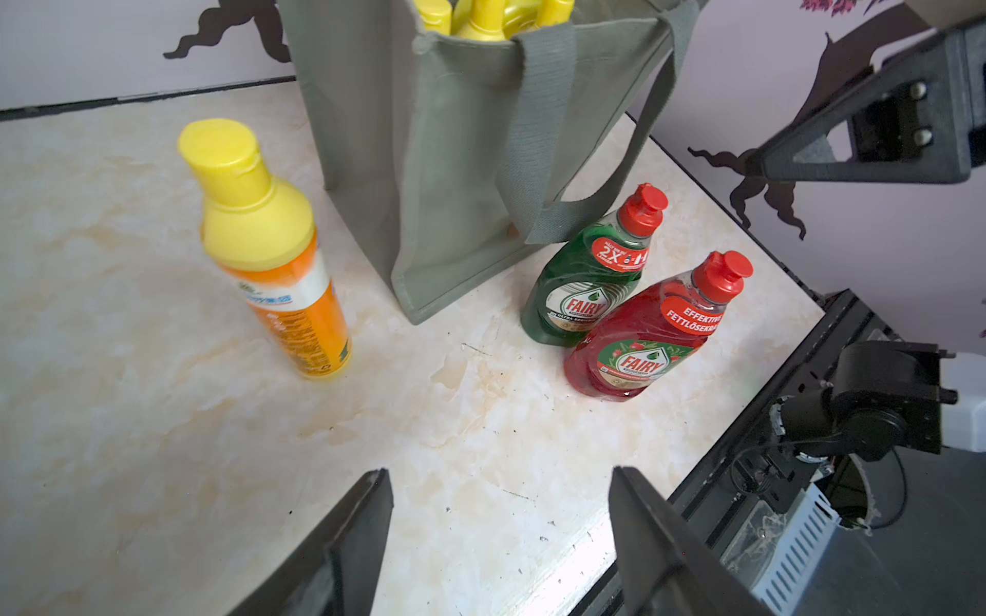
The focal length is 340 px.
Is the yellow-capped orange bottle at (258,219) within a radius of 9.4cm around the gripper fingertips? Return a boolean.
false
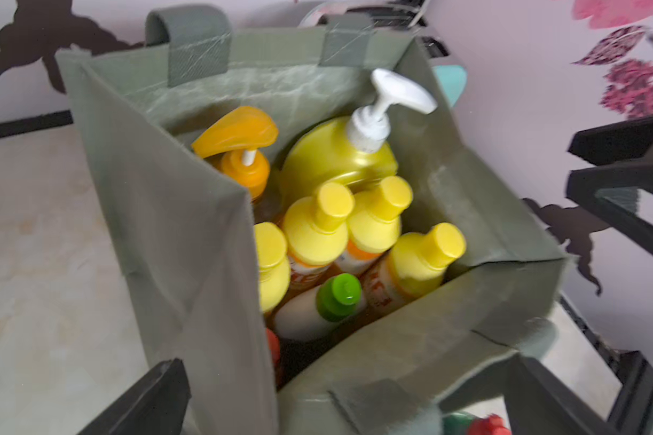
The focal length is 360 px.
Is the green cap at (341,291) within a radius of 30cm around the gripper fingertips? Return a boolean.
true
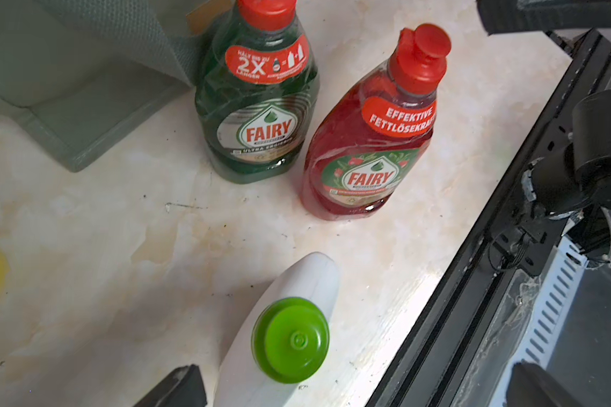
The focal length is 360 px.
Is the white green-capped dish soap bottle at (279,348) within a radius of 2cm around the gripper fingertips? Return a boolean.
false
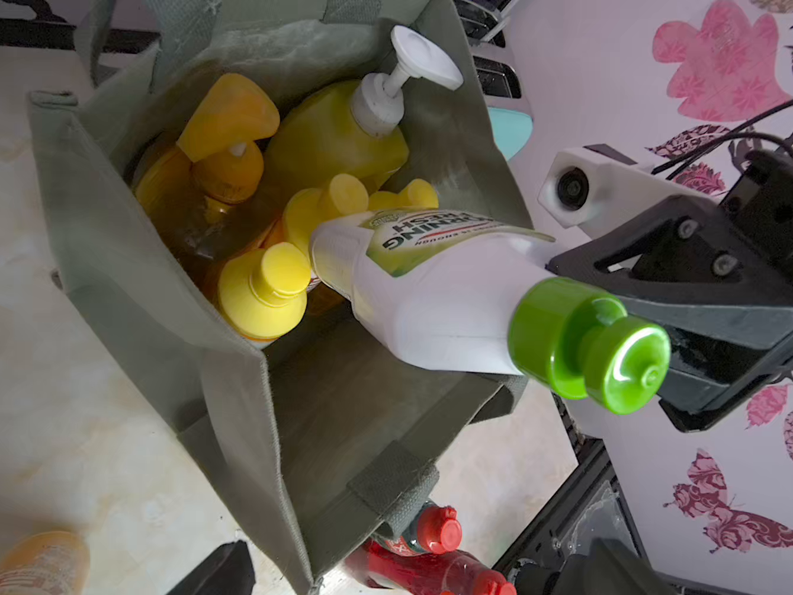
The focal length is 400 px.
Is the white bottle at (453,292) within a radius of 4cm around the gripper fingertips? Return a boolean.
false
